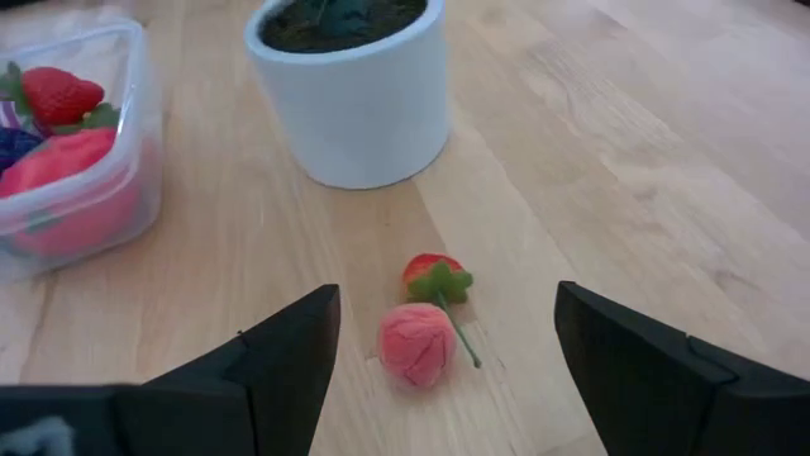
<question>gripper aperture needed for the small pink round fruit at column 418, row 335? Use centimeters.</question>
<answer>2.6 cm</answer>
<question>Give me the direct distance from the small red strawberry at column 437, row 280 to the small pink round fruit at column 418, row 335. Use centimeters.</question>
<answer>2.6 cm</answer>
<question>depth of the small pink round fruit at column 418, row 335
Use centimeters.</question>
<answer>13.9 cm</answer>
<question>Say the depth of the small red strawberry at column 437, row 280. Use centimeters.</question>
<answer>15.9 cm</answer>
